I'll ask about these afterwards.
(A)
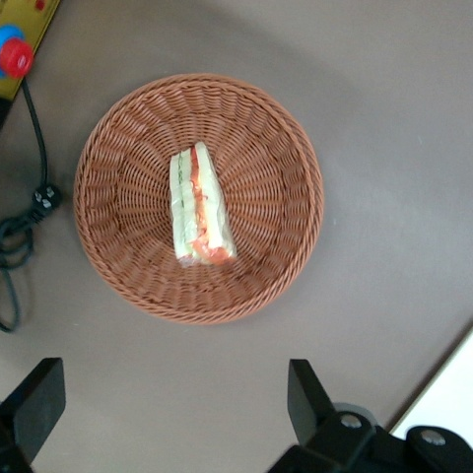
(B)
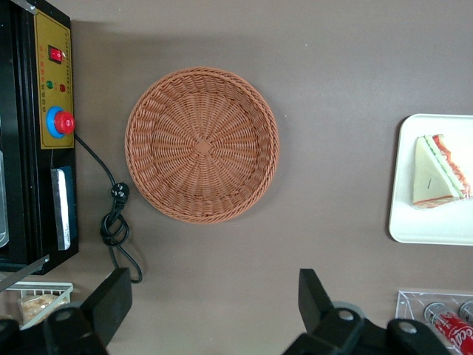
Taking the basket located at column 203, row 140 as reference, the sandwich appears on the right side in the photo.
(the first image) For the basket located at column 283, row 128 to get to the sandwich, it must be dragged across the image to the left.
